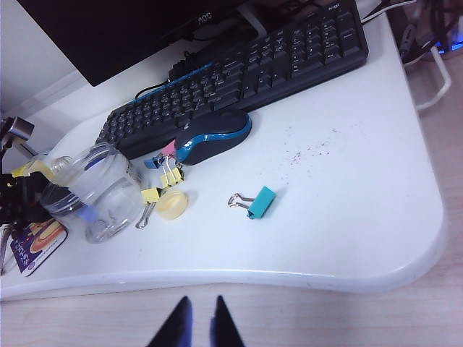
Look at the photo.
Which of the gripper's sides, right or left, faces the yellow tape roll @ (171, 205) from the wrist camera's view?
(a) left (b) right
a
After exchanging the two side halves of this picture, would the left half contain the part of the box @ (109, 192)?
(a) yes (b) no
b
